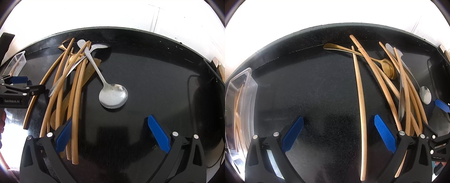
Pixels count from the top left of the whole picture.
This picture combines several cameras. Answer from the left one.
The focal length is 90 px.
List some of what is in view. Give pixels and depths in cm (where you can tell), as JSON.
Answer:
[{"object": "white tiled wall", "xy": [126, 14]}, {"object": "dark cable", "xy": [188, 89]}, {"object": "silver spoon", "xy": [113, 95]}, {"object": "chopsticks", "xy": [77, 91], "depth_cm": 12.0}]

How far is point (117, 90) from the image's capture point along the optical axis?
0.434 ft

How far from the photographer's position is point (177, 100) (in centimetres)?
13.2

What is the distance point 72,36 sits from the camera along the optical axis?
19.5cm

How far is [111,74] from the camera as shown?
15.8cm

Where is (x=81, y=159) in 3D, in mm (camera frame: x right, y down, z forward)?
(-47, 100, 94)

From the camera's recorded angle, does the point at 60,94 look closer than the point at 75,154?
No

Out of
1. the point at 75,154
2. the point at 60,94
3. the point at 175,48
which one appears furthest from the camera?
the point at 175,48

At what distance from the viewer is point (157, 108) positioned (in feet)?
0.418

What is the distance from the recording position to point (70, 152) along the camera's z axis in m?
0.087

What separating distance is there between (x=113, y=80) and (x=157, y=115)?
0.095m

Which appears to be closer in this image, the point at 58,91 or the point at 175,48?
the point at 58,91

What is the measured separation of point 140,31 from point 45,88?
259mm

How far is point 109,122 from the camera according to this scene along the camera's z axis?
4.78 inches

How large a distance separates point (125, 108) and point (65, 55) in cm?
16.6

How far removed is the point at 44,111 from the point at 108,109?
0.124m

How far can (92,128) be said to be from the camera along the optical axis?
0.117 meters

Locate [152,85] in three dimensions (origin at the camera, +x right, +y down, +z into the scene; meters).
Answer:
(0.074, -0.012, 0.147)
